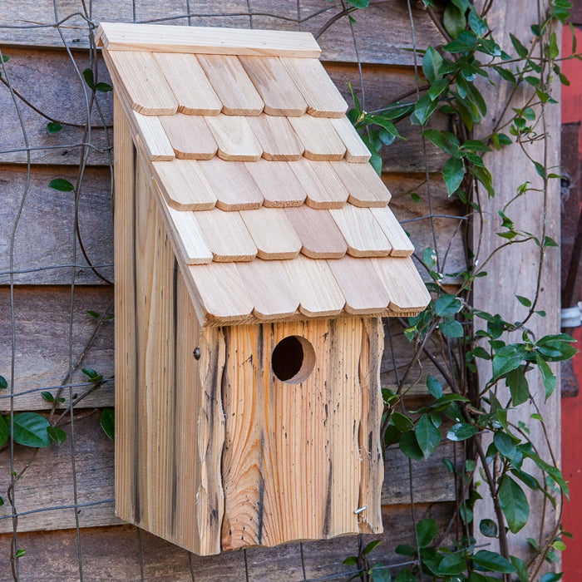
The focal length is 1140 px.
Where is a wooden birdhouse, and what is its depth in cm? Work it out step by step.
Pixel: (247, 289)
Endpoints: (226, 32), (268, 543)
Size in pixels = sqrt((268 - 226)^2 + (543 - 32)^2) = 513 px
Real size ≈ 36.6 cm
Distance from the camera = focal length * real size / size in pixels = 1140 * 36.6 / 513 = 81.3 cm
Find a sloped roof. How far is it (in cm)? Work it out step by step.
Pixel: (259, 175)
Endpoints: (145, 26), (367, 313)
Size in pixels = sqrt((367 - 145)^2 + (313 - 26)^2) = 363 px
Real size ≈ 25.9 cm
Distance from the camera = focal length * real size / size in pixels = 1140 * 25.9 / 363 = 81.3 cm
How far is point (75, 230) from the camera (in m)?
0.932
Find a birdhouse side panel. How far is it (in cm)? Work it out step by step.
Pixel: (162, 381)
Endpoints: (119, 125), (185, 547)
Size in pixels = sqrt((185 - 119)^2 + (547 - 125)^2) = 427 px
Real size ≈ 31.2 cm
Distance from the camera = focal length * real size / size in pixels = 1140 * 31.2 / 427 = 83.3 cm
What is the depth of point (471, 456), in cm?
106.9
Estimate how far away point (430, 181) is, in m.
1.060
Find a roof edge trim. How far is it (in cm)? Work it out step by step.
Pixel: (207, 41)
Endpoints: (96, 36), (318, 46)
Size in pixels = sqrt((318 - 96)^2 + (46 - 36)^2) = 222 px
Real size ≈ 16.9 cm
Distance from the camera = focal length * real size / size in pixels = 1140 * 16.9 / 222 = 86.8 cm
